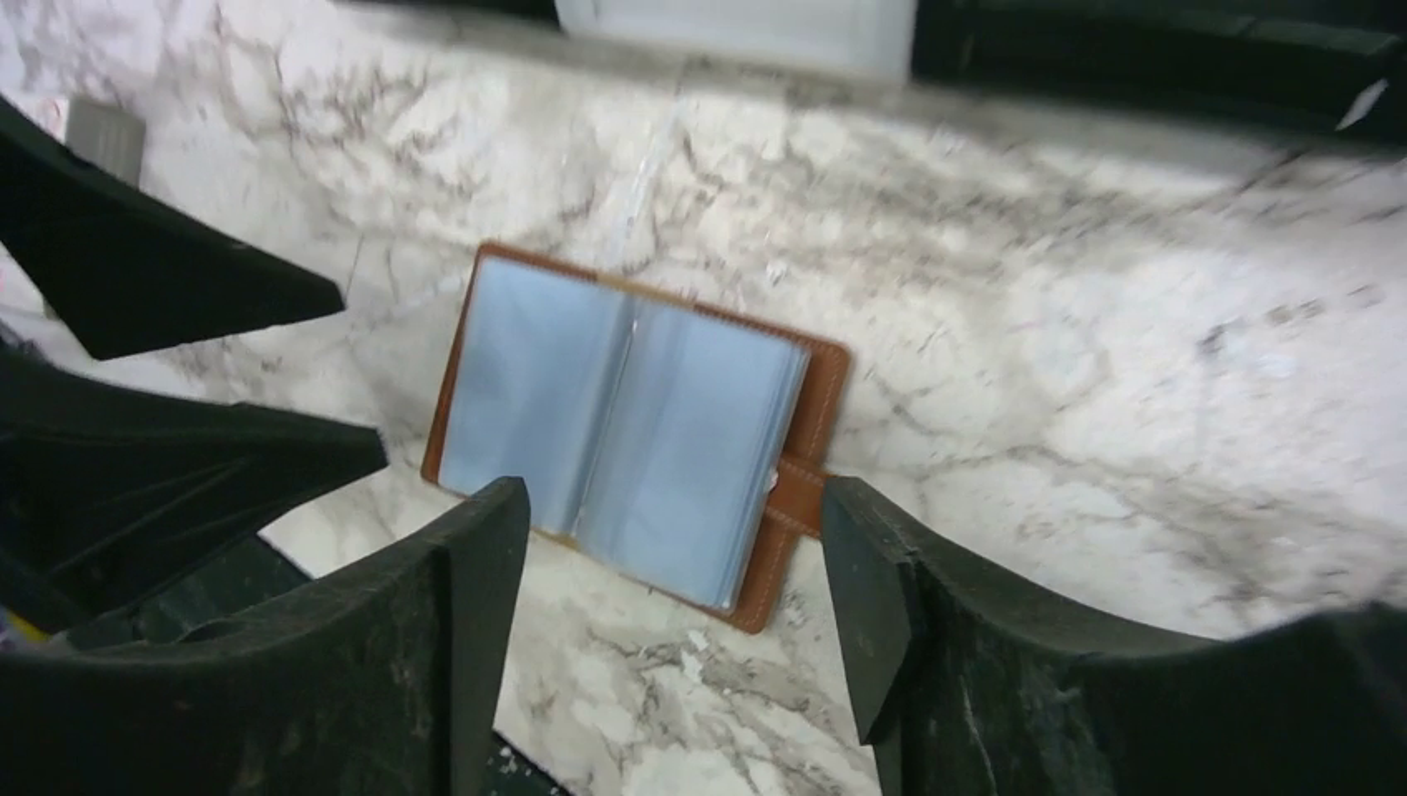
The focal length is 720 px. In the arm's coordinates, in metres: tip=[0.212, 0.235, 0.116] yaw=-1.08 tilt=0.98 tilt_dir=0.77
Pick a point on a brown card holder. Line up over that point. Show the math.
Brown card holder: pixel (793, 501)
Going straight down, the gripper lands at: (793, 472)
Offset right in the image ≈ 0.000 m
Offset up in the image ≈ -0.010 m
Image right, in the arm's axes = (cos(yaw), sin(yaw)) = (cos(-1.08), sin(-1.08)) = (0.471, -0.882)
Image up, in the arm's axes = (-sin(yaw), cos(yaw)) = (0.882, 0.471)
Move = offset right * image right + offset up * image up = 0.000 * (0.471, -0.882) + (-0.010) * (0.882, 0.471) = (-0.009, -0.005) m
New position = tip + move = (0.212, 0.235) + (-0.009, -0.005) = (0.203, 0.230) m
Distance to move = sqrt((-0.009)^2 + (-0.005)^2) = 0.010 m
Lined up before moving (within 0.02 m)? 0.010 < 0.02, so yes
